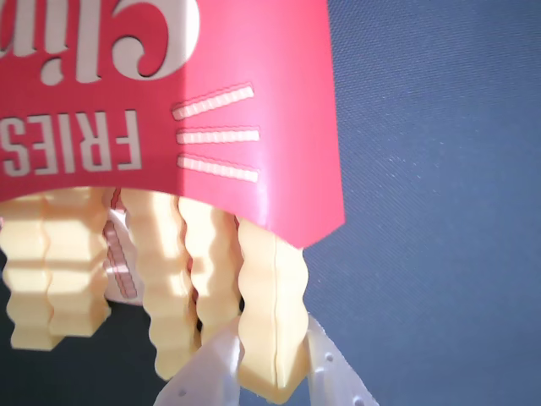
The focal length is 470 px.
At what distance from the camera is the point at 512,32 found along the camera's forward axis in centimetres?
13.8

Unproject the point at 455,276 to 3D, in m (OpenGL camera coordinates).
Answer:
(0.052, -0.026, -0.151)

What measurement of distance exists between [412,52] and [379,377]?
113 mm

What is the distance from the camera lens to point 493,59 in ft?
0.458

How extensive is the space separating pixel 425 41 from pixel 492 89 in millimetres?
28

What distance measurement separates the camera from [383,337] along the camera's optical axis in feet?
0.504

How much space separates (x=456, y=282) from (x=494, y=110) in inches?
2.39

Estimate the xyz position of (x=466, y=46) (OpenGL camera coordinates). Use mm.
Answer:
(54, 51, -138)

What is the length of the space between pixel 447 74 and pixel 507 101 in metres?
0.024

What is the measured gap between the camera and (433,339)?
0.155 meters

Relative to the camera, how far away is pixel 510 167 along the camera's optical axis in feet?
0.481

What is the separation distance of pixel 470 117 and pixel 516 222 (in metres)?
0.041

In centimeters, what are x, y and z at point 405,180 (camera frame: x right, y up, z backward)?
(3.2, 0.6, -14.5)

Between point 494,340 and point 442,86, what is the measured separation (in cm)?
9.6

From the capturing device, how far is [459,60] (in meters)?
0.139

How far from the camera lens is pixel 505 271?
15.2 cm

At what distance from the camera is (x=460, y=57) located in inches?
5.47

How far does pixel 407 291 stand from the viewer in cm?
15.1
